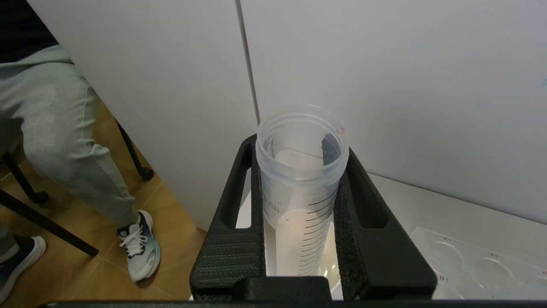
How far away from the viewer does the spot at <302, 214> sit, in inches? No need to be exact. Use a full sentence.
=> Along the camera's viewing axis, the spot at <302, 214> is 4 inches out.
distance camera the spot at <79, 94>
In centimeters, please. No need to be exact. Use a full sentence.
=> The camera sees the spot at <79, 94> at a depth of 88 centimeters.
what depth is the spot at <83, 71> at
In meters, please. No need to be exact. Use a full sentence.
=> From the viewpoint of this photo, the spot at <83, 71> is 0.58 meters away.
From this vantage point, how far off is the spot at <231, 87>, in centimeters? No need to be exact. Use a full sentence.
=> The depth of the spot at <231, 87> is 39 centimeters.
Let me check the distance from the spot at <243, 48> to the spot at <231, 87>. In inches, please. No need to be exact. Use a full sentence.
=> The spot at <231, 87> lies at a distance from the spot at <243, 48> of about 3 inches.
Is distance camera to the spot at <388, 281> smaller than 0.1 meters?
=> yes
